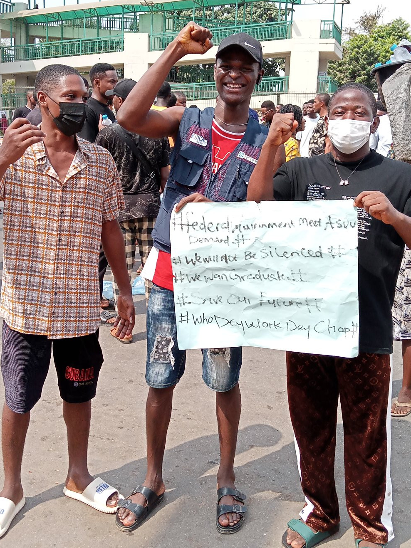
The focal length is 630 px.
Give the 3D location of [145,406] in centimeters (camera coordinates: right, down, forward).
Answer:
(-33, 73, 352)

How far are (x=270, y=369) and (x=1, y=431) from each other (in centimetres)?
215

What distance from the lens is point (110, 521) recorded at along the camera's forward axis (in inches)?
116

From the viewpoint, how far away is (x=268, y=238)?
2.51 metres

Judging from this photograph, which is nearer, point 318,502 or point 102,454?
point 318,502

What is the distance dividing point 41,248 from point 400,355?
11.7 feet

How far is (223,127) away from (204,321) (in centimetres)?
85

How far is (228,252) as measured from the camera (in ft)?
8.36

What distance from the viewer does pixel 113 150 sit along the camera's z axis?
5302 millimetres

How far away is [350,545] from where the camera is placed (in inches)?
112

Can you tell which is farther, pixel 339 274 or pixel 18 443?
pixel 18 443

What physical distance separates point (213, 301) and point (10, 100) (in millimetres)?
30219

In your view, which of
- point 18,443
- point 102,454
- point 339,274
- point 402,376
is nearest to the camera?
point 339,274

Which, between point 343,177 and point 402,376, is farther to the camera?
point 402,376

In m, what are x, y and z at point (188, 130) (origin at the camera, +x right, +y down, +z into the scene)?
(-0.07, -0.63, 2.71)

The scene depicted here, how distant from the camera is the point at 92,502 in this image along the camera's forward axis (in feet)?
9.91

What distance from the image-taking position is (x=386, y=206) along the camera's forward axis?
2.23m

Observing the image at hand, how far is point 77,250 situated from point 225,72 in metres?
1.00

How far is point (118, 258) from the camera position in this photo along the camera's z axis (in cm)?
295

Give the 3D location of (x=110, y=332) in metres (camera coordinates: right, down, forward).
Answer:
(-0.84, 0.51, 5.55)

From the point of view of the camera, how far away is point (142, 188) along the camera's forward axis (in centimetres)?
535

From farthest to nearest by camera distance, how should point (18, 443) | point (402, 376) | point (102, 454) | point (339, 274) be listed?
1. point (402, 376)
2. point (102, 454)
3. point (18, 443)
4. point (339, 274)

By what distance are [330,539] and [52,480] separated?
54.9 inches
